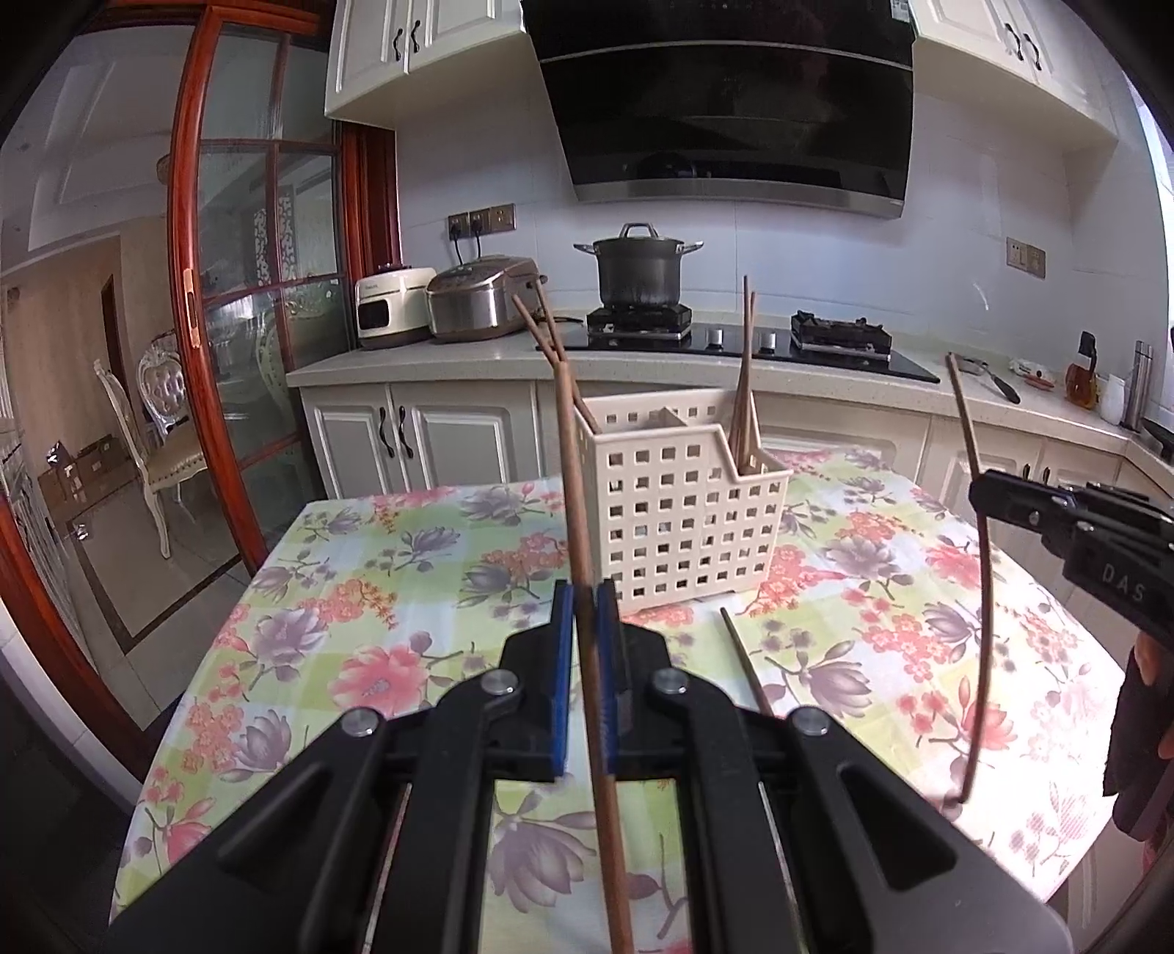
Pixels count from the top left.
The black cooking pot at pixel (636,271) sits 89.1 centimetres from the camera.
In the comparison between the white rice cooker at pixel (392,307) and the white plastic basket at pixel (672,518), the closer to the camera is the white plastic basket.
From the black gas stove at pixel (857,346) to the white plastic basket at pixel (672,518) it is 79.4 centimetres.
